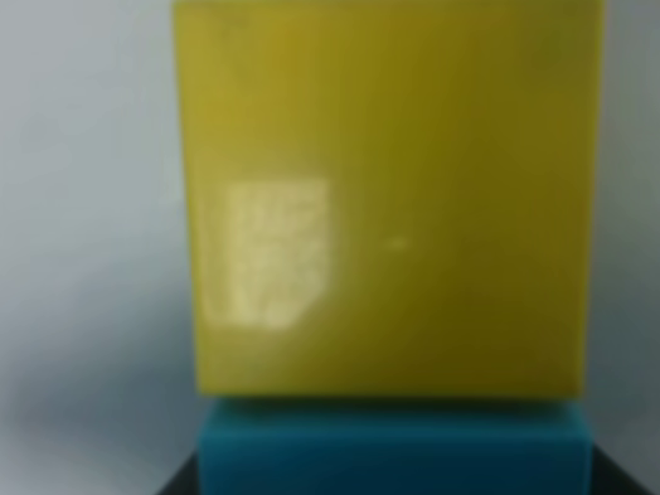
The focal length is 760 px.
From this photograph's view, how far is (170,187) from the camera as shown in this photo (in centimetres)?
11.0

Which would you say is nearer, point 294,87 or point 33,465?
point 294,87

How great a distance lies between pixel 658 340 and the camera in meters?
0.106

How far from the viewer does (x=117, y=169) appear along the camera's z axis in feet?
0.361

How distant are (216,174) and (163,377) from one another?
4.5cm

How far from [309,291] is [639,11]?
0.182 feet

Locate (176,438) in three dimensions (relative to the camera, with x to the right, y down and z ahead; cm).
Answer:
(-2.4, 3.0, 11.8)

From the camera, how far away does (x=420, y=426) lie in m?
0.084

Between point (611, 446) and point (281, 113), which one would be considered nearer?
point (281, 113)

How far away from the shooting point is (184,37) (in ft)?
0.263

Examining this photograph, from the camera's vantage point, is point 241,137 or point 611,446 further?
point 611,446

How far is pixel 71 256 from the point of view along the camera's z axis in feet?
0.372

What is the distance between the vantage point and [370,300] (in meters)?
0.085

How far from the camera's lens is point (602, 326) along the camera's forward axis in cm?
10.7

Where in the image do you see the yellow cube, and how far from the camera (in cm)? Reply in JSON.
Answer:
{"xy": [391, 190], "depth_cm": 8.2}

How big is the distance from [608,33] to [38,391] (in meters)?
0.097

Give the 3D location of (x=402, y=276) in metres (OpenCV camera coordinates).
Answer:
(0.008, 0.003, 0.084)
